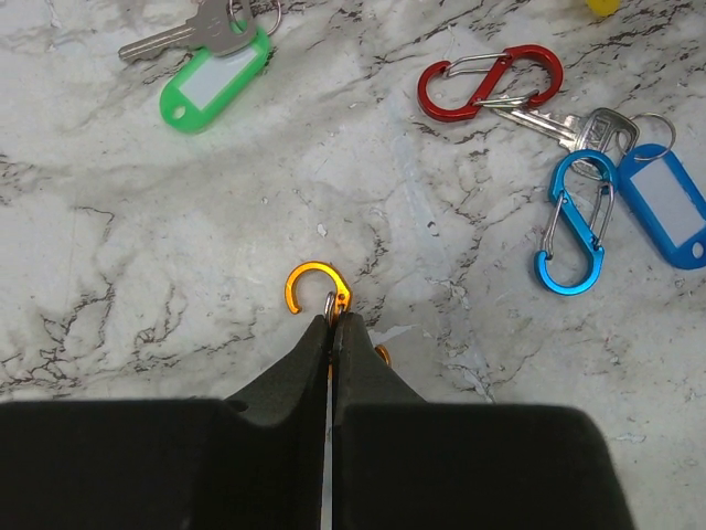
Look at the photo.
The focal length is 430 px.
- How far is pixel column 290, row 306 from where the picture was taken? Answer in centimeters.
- ~15.6 centimeters.
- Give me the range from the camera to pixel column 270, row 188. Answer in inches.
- ~6.3 inches.
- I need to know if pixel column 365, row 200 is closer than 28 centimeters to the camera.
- Yes.
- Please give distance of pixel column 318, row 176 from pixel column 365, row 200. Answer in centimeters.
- ~2.0 centimeters.
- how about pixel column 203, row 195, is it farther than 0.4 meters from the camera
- No.
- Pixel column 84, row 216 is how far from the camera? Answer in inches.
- ~6.4 inches.
